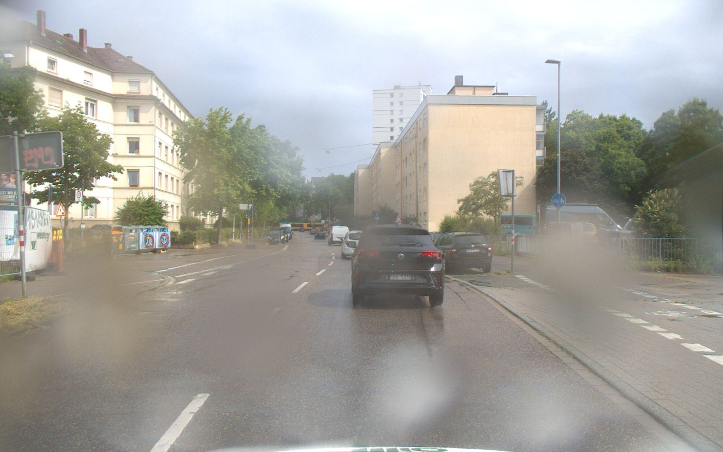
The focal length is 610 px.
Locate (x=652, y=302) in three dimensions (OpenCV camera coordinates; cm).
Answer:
(570, 153, 1217)

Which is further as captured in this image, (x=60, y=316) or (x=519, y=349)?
(x=60, y=316)

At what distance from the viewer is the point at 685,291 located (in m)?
14.3

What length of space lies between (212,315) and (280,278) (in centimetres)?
825

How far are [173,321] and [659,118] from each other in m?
74.8

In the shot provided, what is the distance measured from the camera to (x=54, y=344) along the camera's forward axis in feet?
27.0

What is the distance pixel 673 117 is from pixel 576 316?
72.6 metres

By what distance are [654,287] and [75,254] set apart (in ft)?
99.5

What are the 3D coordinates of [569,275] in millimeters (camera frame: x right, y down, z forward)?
(6509, 1623, 19626)

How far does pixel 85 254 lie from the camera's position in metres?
35.2

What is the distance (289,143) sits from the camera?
252ft

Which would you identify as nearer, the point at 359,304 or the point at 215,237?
the point at 359,304

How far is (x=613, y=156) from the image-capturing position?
225 feet

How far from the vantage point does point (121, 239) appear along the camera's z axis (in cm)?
3415

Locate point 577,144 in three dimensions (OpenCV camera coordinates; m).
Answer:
(24.19, -8.49, 70.01)

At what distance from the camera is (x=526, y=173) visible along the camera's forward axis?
69.5 metres

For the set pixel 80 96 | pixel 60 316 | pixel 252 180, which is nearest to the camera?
pixel 60 316

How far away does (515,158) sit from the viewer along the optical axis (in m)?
69.4

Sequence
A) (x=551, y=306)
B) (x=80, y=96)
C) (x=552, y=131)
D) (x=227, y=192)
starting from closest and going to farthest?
1. (x=551, y=306)
2. (x=227, y=192)
3. (x=80, y=96)
4. (x=552, y=131)

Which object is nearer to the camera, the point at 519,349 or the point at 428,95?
the point at 519,349

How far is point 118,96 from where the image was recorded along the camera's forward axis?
59975 millimetres

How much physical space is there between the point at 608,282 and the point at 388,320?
29.3ft

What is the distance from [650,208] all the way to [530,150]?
4898 cm
